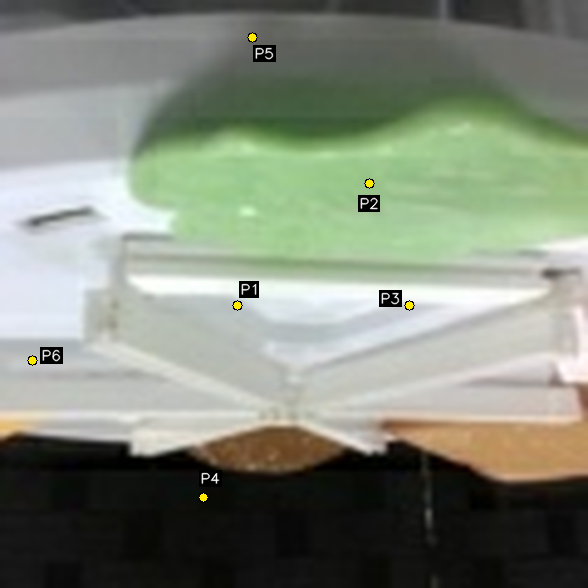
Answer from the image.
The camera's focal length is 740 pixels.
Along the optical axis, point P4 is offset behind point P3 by 43.7 centimeters.
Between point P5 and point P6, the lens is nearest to point P5.
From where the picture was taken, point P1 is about 17.9 centimeters away.
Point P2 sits 8.9 centimeters from the camera.
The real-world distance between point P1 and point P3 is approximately 4.1 centimeters.
